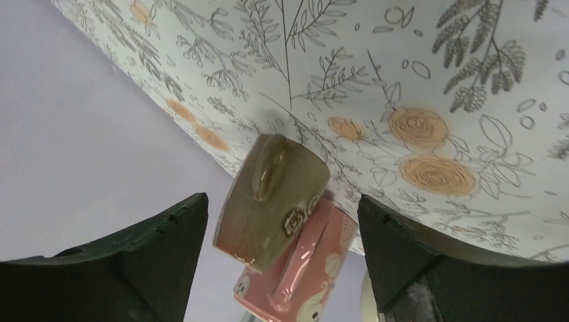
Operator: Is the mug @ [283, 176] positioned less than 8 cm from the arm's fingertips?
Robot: yes
